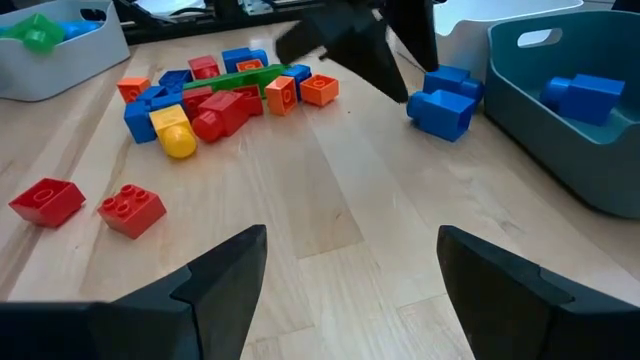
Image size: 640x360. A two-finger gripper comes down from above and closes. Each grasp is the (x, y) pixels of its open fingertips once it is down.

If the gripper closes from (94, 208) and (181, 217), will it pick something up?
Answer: Yes

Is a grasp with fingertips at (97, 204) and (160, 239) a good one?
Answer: Yes

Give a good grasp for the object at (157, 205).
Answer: [[95, 245], [170, 190]]

